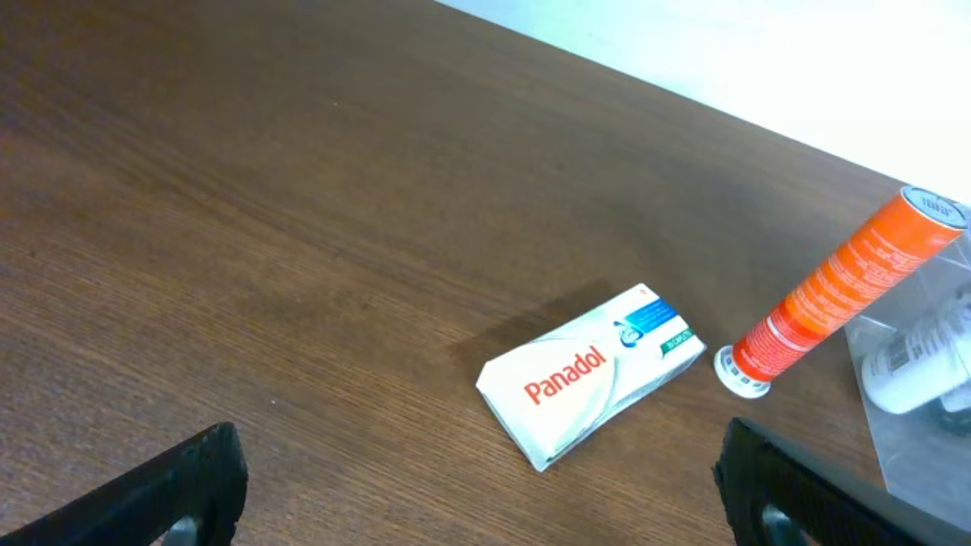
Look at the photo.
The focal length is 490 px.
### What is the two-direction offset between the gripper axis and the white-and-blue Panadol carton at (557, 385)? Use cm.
Right by 3.4cm, down by 7.6cm

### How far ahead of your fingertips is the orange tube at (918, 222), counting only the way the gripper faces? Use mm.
Around 116mm

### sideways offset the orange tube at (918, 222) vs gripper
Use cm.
Right by 17.5cm

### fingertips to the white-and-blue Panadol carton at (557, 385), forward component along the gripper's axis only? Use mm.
Around 113mm

